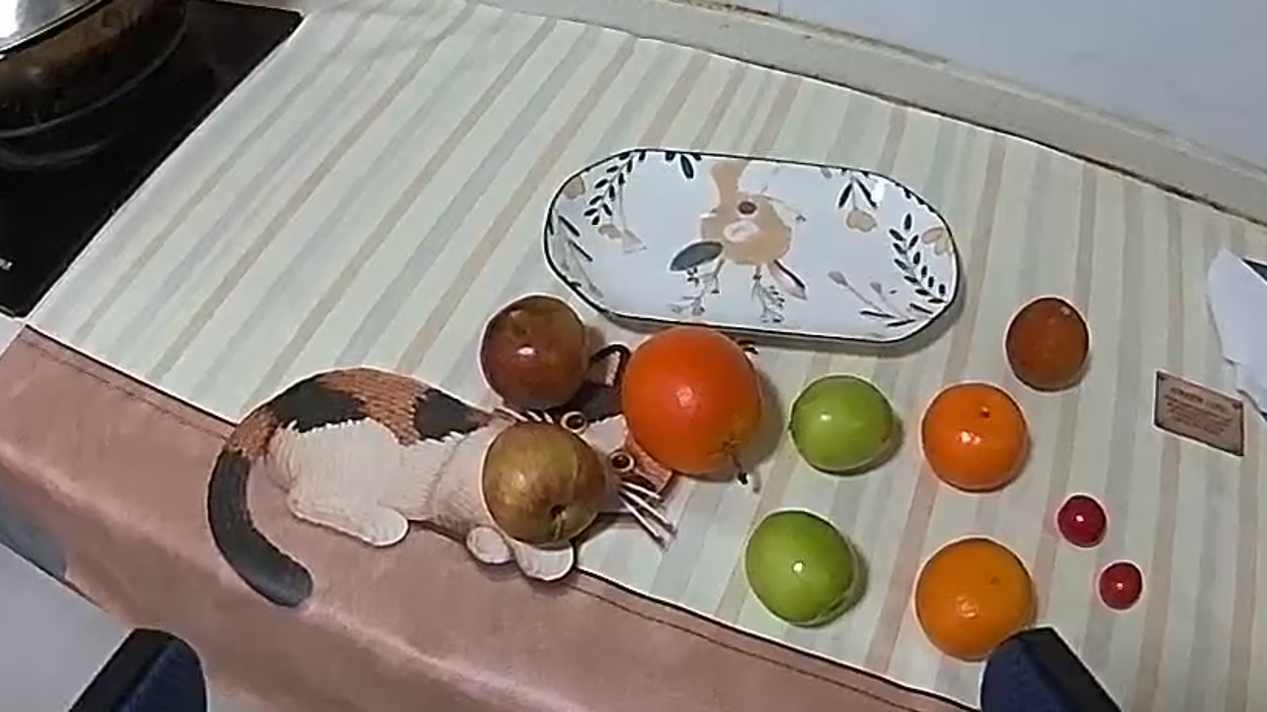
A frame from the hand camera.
Imagine a barrier running down the right edge of the frame. Which would be nearer to it sideways, the big orange at x=973, y=590 or the printed cat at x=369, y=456?
Answer:
the big orange
If one arm comes in from the left edge of the photo and another from the right, which arm is nearer to the apple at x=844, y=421, left or right?
Answer:
right
Which side of the frame, right or left, is free of the apple?
Answer:
left
Which piece, right or left, would the big orange at x=973, y=590 land in if the picture were sliced top to bottom at a point between the big orange at x=973, y=590 and the printed cat?
Answer:
right
A graduated filter darkens the photo progressively toward its top edge. Which of the big orange at x=973, y=590 or the apple gets darkened more?
Answer:
the apple
Scanning the photo from top to bottom, which of the apple or the big orange at x=973, y=590 would you reach last?
Answer:
the big orange
